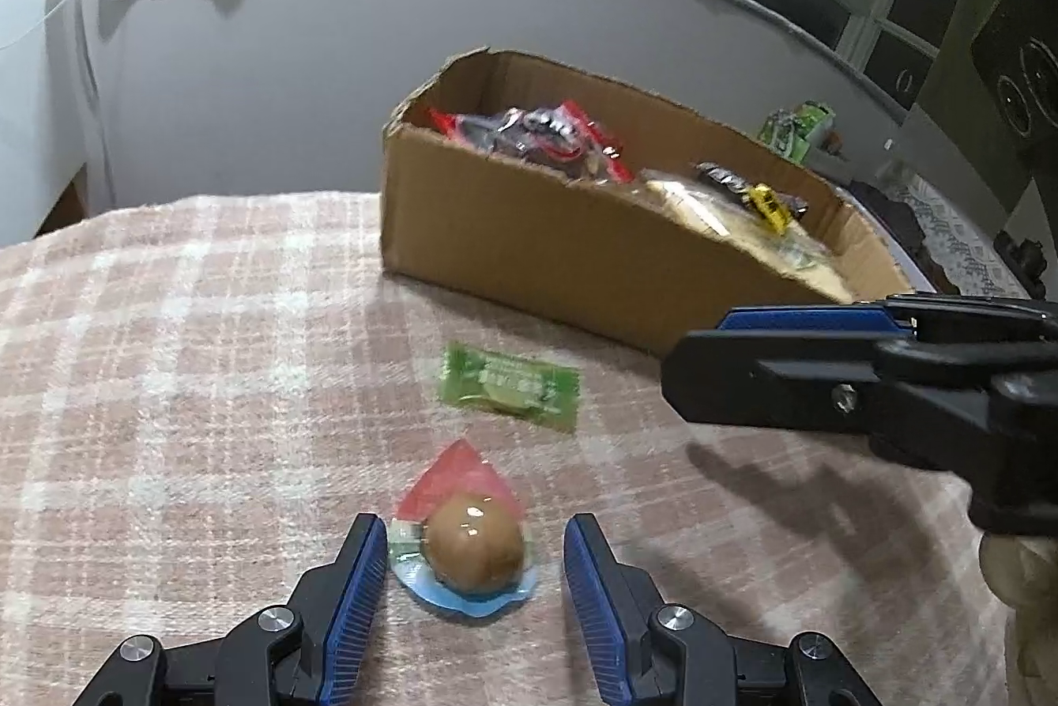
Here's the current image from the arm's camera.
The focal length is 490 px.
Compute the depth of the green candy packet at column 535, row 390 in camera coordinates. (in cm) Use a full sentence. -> The z-distance from the camera to the green candy packet at column 535, row 390 is 16.3 cm.
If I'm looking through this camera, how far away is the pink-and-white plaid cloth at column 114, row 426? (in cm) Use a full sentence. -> From the viewpoint of this photo, the pink-and-white plaid cloth at column 114, row 426 is 12.8 cm away.
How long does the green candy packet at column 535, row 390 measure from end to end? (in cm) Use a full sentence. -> The object referred to as the green candy packet at column 535, row 390 is roughly 4.7 cm long.
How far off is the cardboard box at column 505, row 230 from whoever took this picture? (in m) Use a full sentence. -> The z-distance from the camera to the cardboard box at column 505, row 230 is 0.158 m.
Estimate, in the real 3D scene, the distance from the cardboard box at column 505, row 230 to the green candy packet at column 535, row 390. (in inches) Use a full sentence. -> The segment joining the cardboard box at column 505, row 230 and the green candy packet at column 535, row 390 has a length of 2.2 in.
